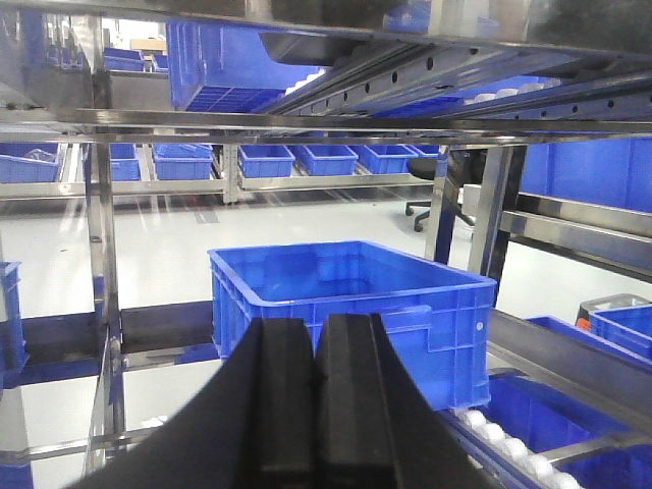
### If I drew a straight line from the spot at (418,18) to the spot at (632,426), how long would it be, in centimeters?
72.5 centimeters

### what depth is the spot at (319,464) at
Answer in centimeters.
7.6 centimeters

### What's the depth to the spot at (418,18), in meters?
0.234 meters

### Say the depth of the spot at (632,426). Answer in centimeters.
70.8 centimeters

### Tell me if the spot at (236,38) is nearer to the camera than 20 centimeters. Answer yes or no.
no

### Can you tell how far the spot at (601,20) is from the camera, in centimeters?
26.1 centimeters

